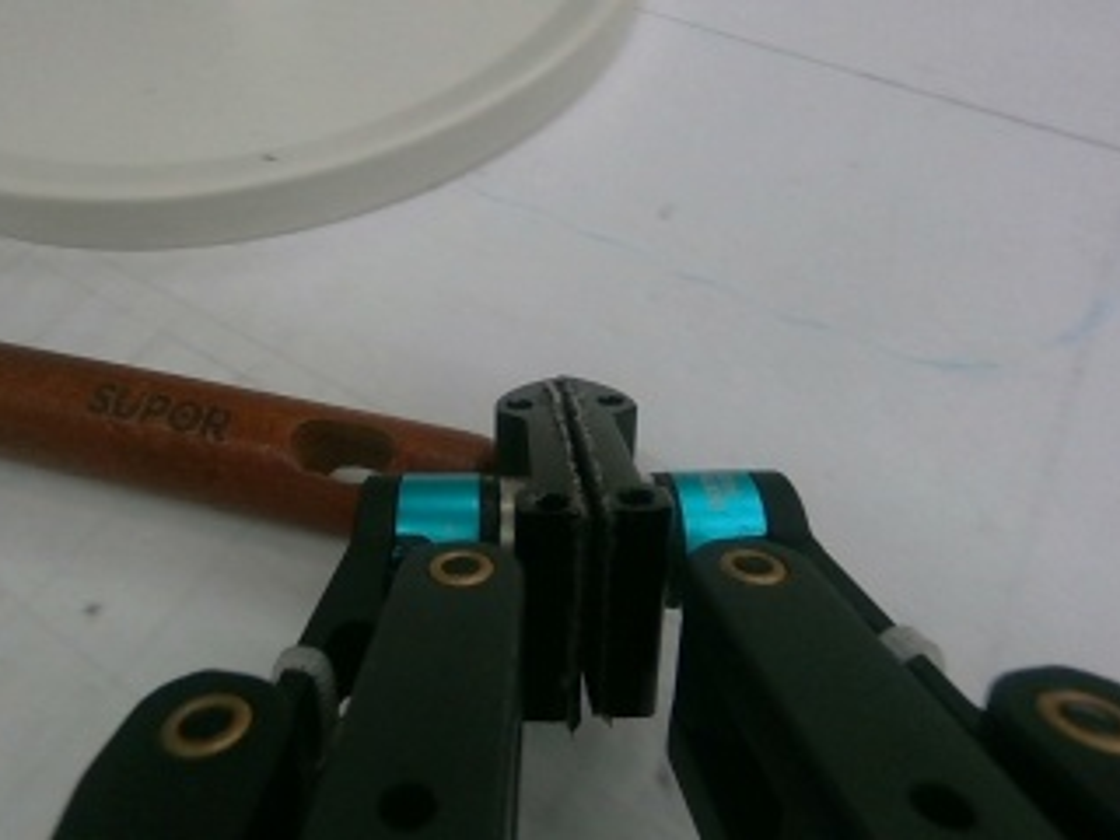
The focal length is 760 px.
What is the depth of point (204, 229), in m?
0.144
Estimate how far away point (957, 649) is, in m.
0.100
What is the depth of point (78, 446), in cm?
11.2
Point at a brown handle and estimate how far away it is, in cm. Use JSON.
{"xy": [236, 446], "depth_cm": 9.8}
